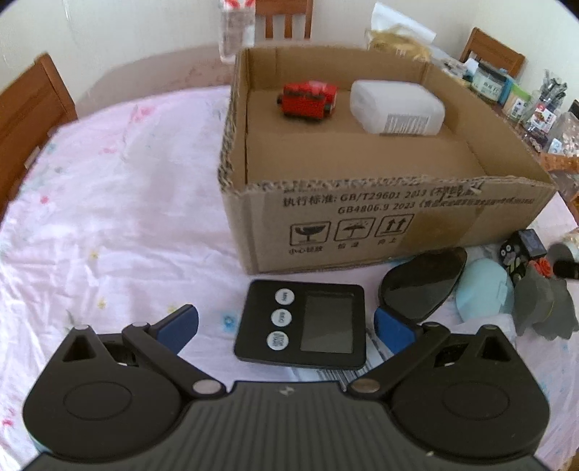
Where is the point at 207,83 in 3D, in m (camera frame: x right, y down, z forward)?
(-0.116, -0.235, 0.336)

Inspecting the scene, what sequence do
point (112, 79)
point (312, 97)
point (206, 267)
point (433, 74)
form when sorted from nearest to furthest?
point (206, 267) → point (312, 97) → point (433, 74) → point (112, 79)

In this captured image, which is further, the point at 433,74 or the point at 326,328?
the point at 433,74

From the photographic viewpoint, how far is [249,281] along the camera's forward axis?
16.8 cm

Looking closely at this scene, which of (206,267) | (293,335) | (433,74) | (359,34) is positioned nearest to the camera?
(293,335)

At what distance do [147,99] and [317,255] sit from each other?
331mm

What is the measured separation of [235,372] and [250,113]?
237 mm

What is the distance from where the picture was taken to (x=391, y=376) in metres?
0.062

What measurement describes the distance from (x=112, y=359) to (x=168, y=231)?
0.438 ft

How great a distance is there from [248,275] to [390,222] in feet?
0.301

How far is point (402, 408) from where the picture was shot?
0.159ft

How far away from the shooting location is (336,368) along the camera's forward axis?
0.126 meters

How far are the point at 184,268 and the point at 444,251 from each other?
0.183 m

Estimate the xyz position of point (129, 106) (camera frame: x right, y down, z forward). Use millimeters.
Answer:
(-218, -190, 294)

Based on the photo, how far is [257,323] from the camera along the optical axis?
0.457 feet

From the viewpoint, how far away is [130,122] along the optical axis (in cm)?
27.2

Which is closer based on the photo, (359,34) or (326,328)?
(326,328)

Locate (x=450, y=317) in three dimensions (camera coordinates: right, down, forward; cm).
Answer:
(11.3, 5.1, 15.5)

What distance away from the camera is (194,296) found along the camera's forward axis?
161mm

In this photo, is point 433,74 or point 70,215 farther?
point 433,74

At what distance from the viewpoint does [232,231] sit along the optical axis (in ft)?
0.427

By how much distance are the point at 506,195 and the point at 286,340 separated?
16.2 centimetres

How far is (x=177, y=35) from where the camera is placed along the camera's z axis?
853 millimetres
